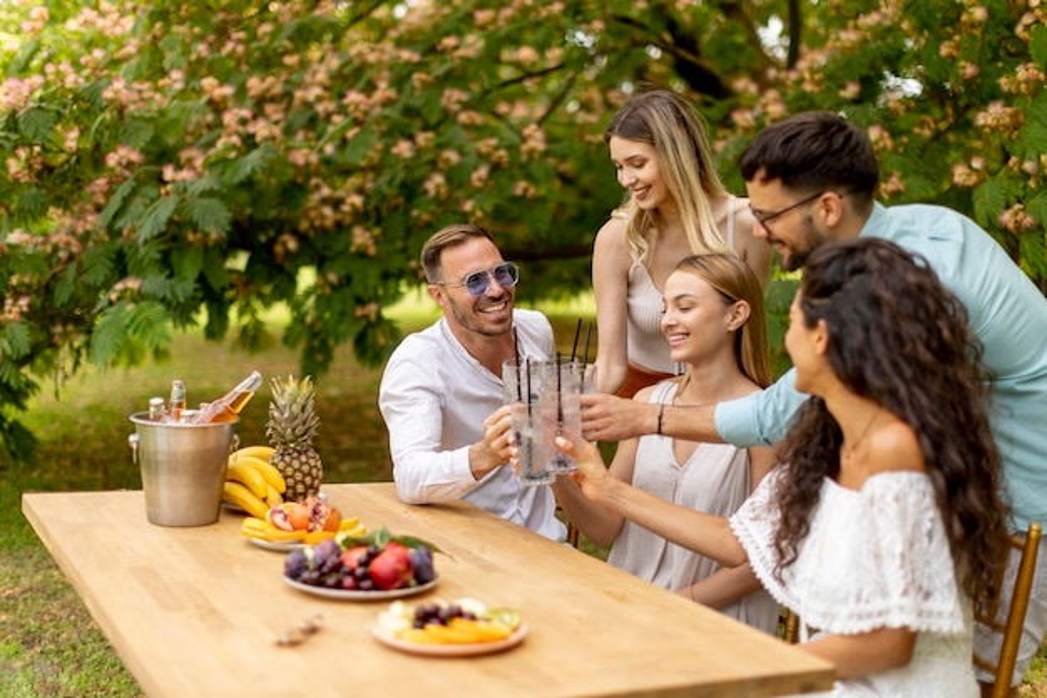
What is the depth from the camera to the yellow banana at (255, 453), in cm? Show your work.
Edge pixels: (233, 452), (272, 456)
Actual span across the line of sight ≈ 9.9 cm
Span in pixels = √((272 − 233)² + (456 − 452)²) = 39 px
Focal length ≈ 1380 px
Distance = focal length × actual span / span in pixels = 1380 × 9.9 / 39 = 350.3 cm
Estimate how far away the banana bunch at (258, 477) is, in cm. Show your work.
Edge pixels: (254, 446), (254, 516)
Actual span across the line of sight ≈ 17.0 cm
Span in pixels = 516 − 446 = 70 px
Distance = focal length × actual span / span in pixels = 1380 × 17.0 / 70 = 335.1 cm
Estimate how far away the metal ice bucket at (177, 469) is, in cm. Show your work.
Edge pixels: (182, 422), (182, 526)
Actual span across the line of sight ≈ 23.7 cm
Span in pixels = 526 − 422 = 104 px
Distance = focal length × actual span / span in pixels = 1380 × 23.7 / 104 = 314.5 cm
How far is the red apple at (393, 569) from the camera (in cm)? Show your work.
Edge pixels: (390, 543), (390, 590)
Actual span across the line of sight ≈ 8.6 cm
Span in pixels = 590 − 543 = 47 px
Distance = focal length × actual span / span in pixels = 1380 × 8.6 / 47 = 252.5 cm
